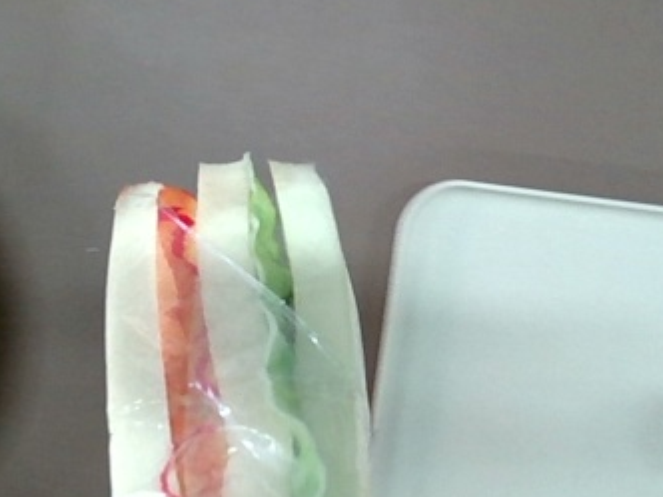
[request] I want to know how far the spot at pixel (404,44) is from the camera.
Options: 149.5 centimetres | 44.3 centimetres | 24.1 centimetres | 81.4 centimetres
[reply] 44.3 centimetres
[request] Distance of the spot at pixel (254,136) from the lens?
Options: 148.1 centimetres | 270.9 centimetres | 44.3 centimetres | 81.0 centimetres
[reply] 44.3 centimetres
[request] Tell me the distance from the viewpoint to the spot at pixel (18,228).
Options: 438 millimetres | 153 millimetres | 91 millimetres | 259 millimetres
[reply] 438 millimetres
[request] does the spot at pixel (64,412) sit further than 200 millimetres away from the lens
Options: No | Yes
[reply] Yes
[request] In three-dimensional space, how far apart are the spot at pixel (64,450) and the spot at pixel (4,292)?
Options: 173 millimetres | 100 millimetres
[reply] 100 millimetres
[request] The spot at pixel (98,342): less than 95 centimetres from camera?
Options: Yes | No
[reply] Yes
